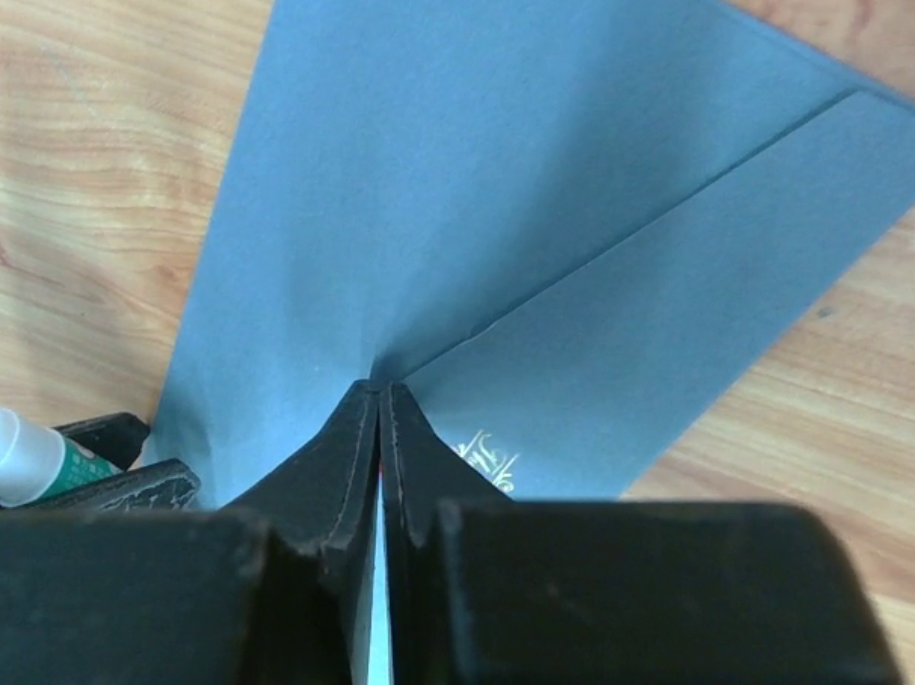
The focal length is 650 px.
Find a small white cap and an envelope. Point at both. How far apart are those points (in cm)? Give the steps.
Small white cap: pixel (0, 454), depth ≈ 13.8 cm
Envelope: pixel (565, 178), depth ≈ 11.5 cm
Difference across the image ≈ 12.7 cm
Depth difference = 13.8 − 11.5 = 2.3 cm
Straight-line distance = √(difference across the image² + depth difference²) = √(12.7² + 2.3²) = 12.9 cm
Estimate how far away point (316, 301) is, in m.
0.15
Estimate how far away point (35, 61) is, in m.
0.15
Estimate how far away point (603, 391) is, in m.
0.13
